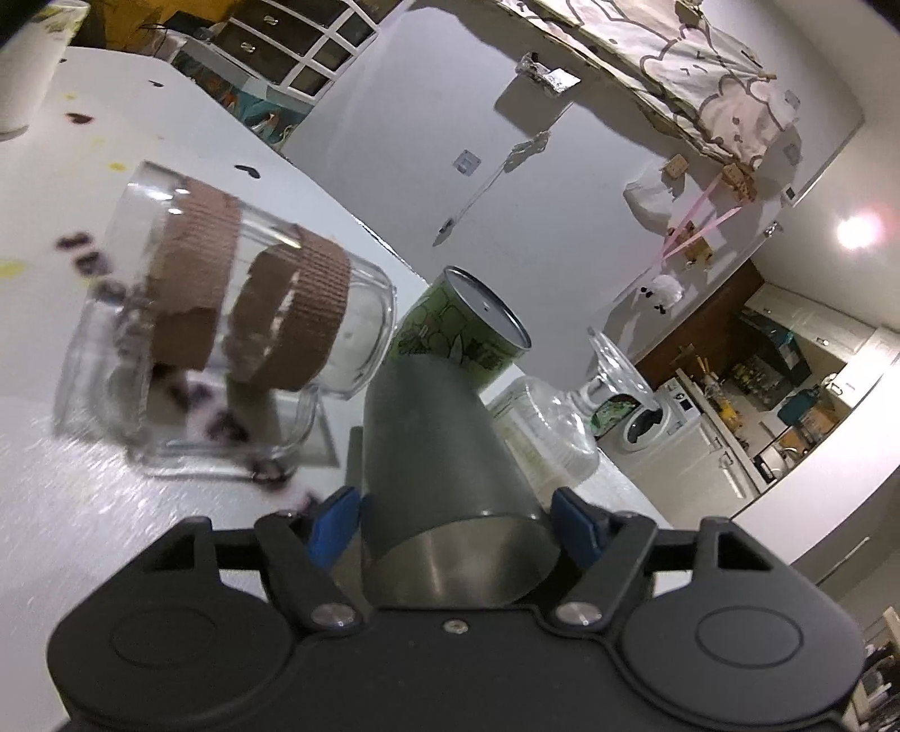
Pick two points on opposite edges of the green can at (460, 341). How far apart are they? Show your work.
True size ≈ 6.5 cm
Opposite edges: (415, 303), (499, 374)
Size in pixels = √((499 - 415)² + (374 - 303)²) = 110 px
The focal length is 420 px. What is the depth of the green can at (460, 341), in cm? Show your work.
Distance = focal length × true size / size in pixels = 420 × 6.5 / 110 = 24.8 cm
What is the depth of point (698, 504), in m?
1.746
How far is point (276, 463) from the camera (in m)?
0.165
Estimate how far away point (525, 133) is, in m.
0.859
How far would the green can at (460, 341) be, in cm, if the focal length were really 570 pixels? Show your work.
Distance = focal length × true size / size in pixels = 570 × 6.5 / 110 = 33.7 cm
